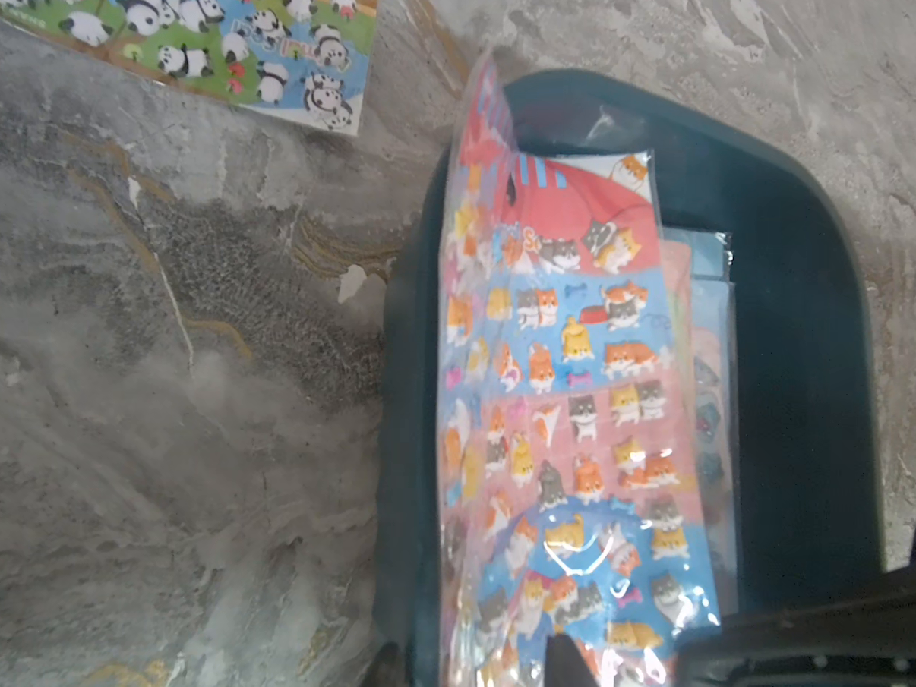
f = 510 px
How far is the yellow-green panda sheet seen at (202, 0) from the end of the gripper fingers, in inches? 7.1 inches.
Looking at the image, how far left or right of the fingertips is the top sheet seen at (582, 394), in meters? Right 0.030 meters.
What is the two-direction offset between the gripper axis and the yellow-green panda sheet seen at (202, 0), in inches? Left 3.2 inches and up 4.4 inches.
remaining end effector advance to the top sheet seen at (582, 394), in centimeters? 6.7 centimeters.
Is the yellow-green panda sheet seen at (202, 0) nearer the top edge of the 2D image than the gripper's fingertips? Yes.
